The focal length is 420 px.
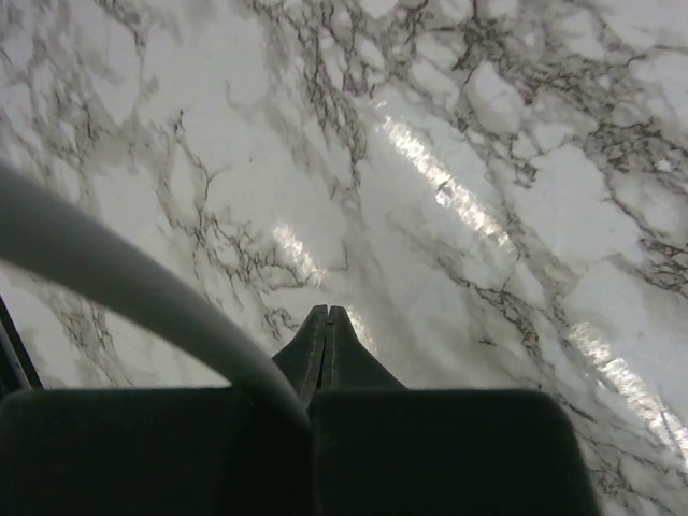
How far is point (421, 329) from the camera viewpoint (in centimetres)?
22.3

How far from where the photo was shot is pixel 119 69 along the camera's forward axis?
304 mm

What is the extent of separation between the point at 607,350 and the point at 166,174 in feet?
0.92

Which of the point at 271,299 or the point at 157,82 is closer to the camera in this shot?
the point at 271,299

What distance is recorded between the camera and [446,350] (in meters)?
0.22

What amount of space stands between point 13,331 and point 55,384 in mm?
63

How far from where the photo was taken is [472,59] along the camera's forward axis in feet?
0.72

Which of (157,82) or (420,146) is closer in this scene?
(420,146)

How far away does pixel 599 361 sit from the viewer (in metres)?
0.20

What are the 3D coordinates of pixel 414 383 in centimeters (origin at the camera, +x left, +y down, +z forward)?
(-3.6, 6.5, 22.3)

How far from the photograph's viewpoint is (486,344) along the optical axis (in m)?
0.21

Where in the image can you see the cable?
(109,270)

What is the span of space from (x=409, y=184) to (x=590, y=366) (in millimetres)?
126

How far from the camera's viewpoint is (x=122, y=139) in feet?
0.99

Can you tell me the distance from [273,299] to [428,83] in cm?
15.0

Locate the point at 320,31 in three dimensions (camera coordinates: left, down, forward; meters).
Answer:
(0.016, -0.136, 0.250)

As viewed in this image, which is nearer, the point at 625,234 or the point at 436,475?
the point at 436,475

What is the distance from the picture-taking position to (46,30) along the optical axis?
1.089ft
